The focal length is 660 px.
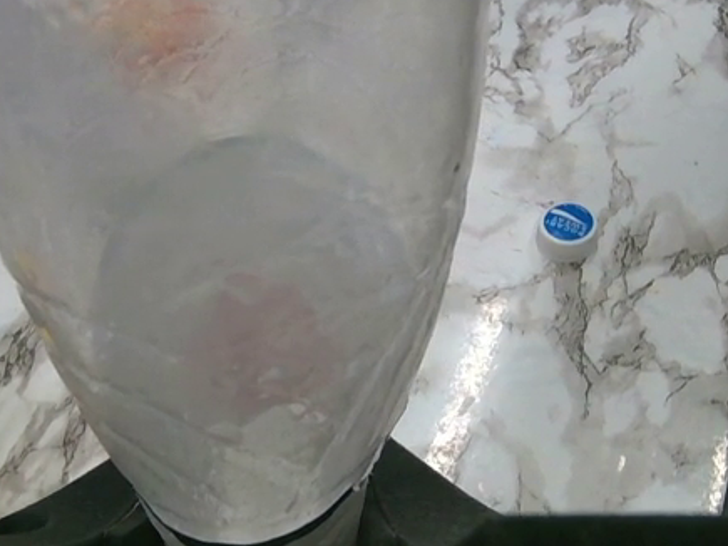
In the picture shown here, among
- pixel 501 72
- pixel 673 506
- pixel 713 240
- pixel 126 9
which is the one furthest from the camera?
pixel 501 72

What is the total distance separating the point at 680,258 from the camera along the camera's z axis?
35.0 cm

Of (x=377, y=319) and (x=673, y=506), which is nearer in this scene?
(x=377, y=319)

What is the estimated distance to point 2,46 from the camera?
5.3 cm

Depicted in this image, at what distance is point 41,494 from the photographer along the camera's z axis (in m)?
0.327

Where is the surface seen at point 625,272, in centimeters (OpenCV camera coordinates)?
(13.4, 0.0, 35.0)

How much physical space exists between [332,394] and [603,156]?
37.0cm

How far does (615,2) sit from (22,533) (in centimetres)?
50.2

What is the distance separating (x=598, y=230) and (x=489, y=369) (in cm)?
10.2

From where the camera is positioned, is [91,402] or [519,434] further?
[519,434]

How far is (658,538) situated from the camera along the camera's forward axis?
3.4 centimetres

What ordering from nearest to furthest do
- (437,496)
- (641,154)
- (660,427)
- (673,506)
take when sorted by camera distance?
(437,496) → (673,506) → (660,427) → (641,154)

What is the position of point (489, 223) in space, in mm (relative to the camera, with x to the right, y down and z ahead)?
(70, -27, 382)

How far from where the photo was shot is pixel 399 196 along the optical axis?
62 mm

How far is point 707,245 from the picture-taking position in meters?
0.352

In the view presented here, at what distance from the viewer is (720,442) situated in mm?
295

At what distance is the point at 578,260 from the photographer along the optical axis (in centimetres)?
35.8

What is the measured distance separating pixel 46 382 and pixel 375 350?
0.361 metres

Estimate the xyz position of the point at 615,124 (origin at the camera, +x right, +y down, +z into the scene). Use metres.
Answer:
(0.148, -0.087, 0.409)

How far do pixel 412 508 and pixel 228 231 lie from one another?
1.71 inches

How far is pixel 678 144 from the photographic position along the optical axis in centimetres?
39.3

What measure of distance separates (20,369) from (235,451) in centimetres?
37.1
